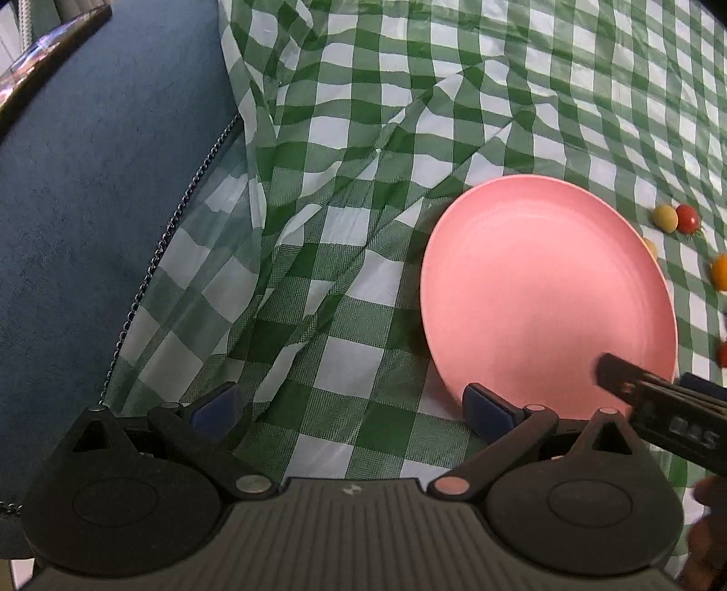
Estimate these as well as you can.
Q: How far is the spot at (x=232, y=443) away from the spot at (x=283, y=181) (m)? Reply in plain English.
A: From the spot at (x=232, y=443) to the spot at (x=283, y=181) it is 0.175 m.
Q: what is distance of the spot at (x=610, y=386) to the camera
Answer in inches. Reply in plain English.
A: Seen from the camera, the spot at (x=610, y=386) lies at a depth of 5.2 in.
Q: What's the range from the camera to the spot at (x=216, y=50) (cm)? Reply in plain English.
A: In camera coordinates, the spot at (x=216, y=50) has a depth of 17.1 cm.
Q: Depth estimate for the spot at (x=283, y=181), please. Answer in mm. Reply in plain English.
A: From the viewpoint of this photo, the spot at (x=283, y=181) is 226 mm away.
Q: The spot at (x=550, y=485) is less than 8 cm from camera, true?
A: Yep.
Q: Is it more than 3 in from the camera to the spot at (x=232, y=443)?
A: Yep.
